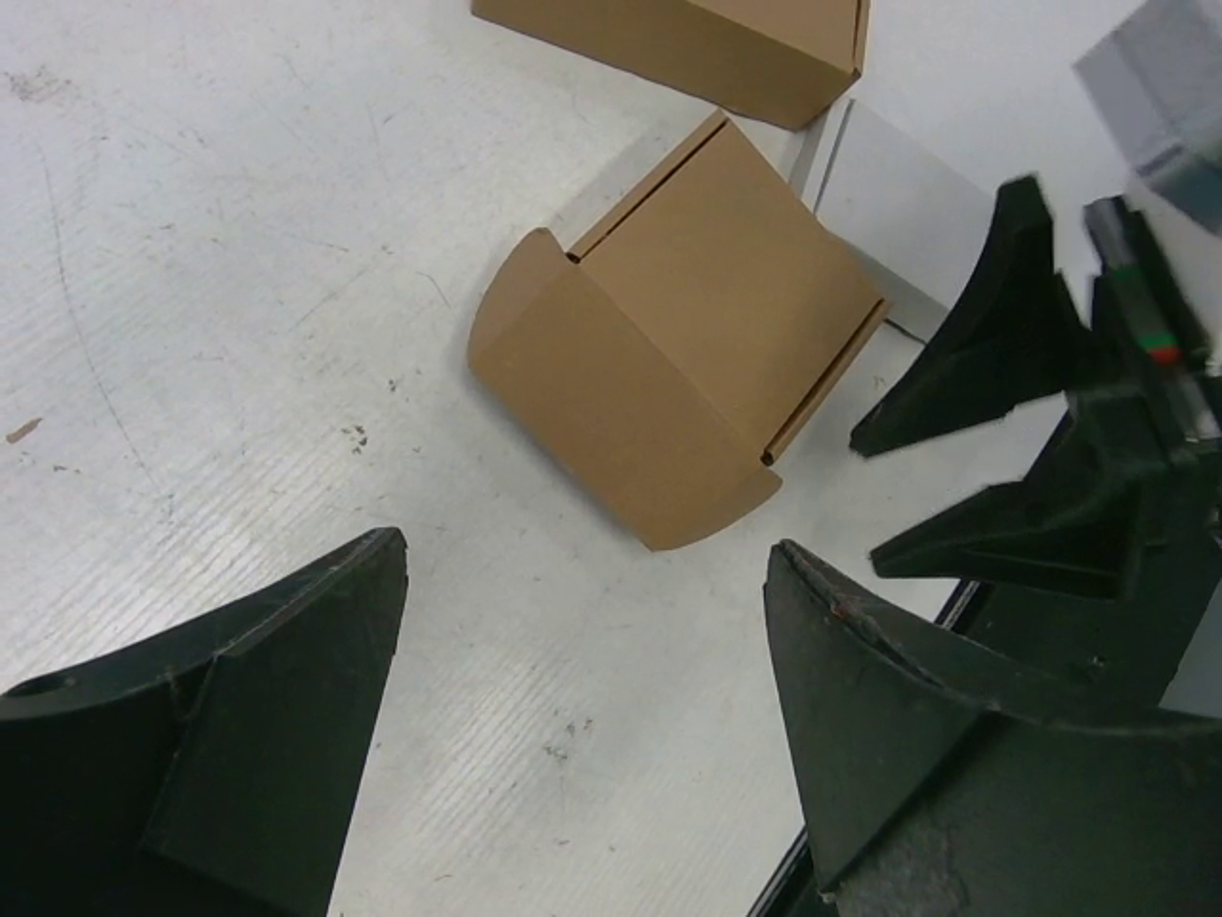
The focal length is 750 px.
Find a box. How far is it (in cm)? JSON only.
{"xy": [663, 352], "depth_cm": 28.0}
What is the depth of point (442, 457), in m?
0.311
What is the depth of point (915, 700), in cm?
7.5
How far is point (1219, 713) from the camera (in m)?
0.458
